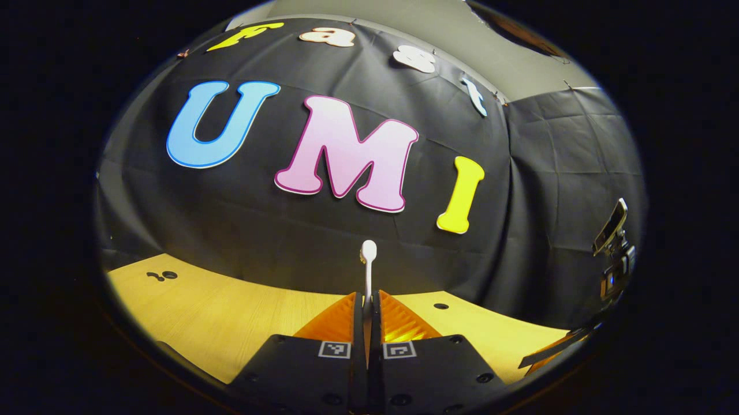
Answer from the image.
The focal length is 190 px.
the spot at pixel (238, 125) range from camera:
328 millimeters
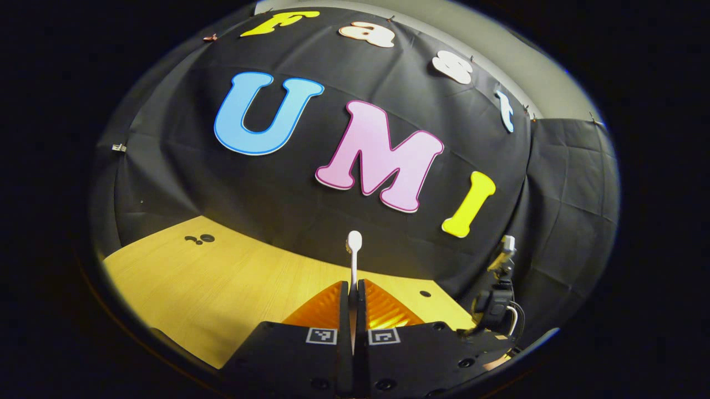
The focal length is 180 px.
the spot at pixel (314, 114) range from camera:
443 millimeters
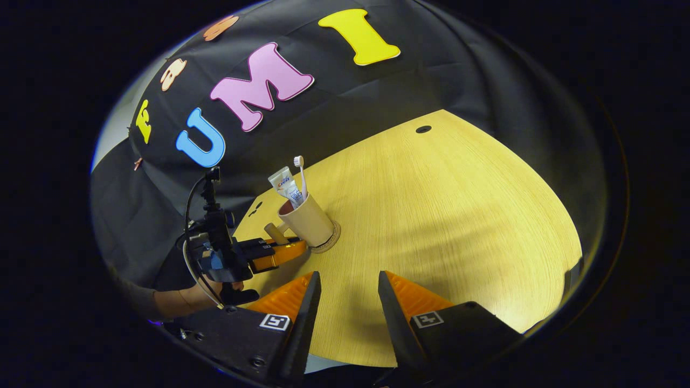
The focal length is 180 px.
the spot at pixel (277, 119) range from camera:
567 millimeters
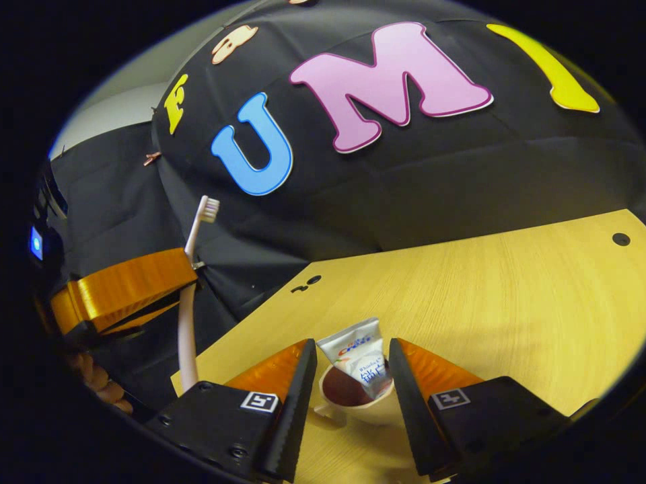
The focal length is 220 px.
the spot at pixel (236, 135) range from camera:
567 millimeters
